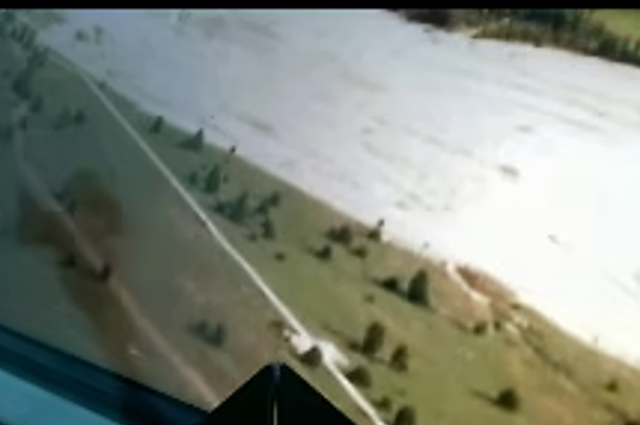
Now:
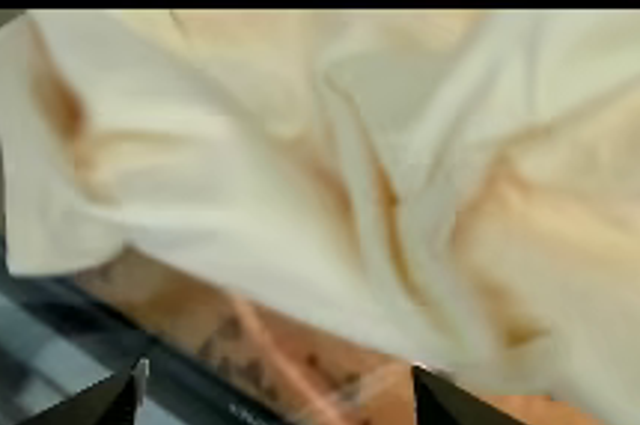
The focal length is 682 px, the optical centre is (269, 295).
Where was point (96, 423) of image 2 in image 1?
on the gripper
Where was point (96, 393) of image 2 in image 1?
on the gripper
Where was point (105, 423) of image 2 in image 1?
on the gripper
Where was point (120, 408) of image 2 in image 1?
on the gripper
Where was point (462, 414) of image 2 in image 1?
on the gripper
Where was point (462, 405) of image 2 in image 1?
on the gripper
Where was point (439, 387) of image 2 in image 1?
on the gripper
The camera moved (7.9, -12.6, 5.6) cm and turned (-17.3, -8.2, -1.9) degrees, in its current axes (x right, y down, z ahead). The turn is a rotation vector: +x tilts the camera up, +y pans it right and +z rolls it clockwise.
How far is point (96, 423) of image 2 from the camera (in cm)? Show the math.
Same point in image 1: it moves with the camera, so can't triangulate
Depth by eye ~ 13.5 cm
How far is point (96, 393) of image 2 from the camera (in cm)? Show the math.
Same point in image 1: it moves with the camera, so can't triangulate
Depth by eye ~ 14.5 cm
